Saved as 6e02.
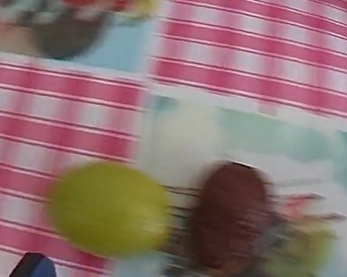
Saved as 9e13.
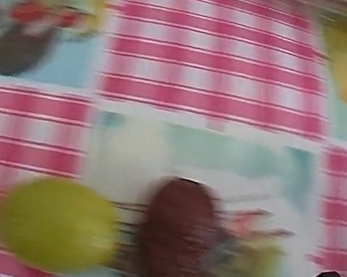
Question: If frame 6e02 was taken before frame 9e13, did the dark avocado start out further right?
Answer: yes

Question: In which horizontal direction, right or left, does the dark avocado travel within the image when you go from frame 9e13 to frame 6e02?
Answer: right

